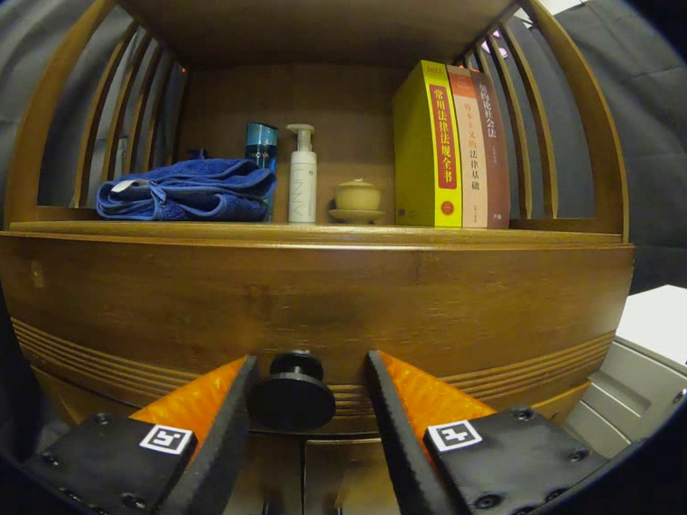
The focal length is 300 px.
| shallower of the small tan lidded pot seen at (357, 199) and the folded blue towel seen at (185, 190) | The folded blue towel |
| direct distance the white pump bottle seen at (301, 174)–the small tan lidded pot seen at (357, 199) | 4.4 inches |
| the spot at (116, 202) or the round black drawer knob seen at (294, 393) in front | The round black drawer knob seen at (294, 393) |
